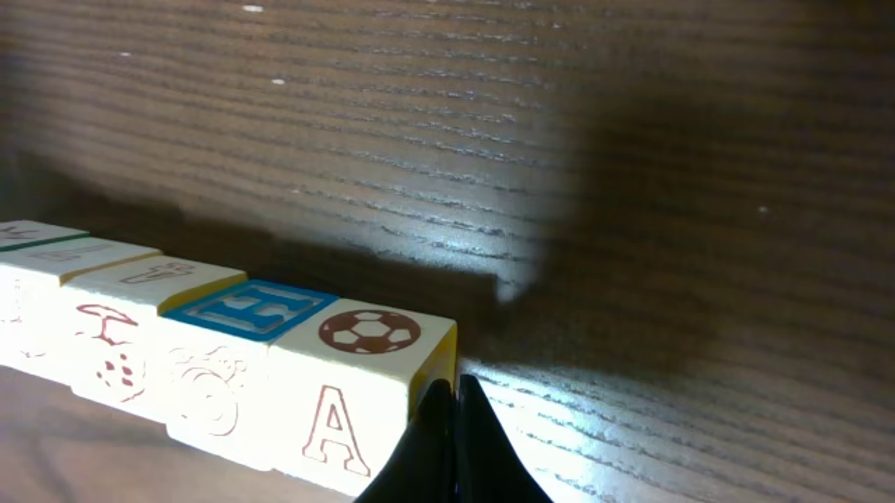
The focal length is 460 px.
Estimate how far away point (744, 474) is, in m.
0.093
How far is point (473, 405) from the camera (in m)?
0.078
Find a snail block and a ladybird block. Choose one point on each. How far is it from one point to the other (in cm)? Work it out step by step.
Snail block: pixel (221, 330), depth ≈ 9.2 cm
Ladybird block: pixel (38, 267), depth ≈ 10.8 cm
Gap in the image plane ≈ 5.3 cm
Depth gap = 10.8 - 9.2 = 1.6 cm
Straight-line distance = √(gap in the image plane² + depth gap²) = √(5.3² + 1.6²) = 5.5 cm
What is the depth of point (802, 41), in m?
0.075
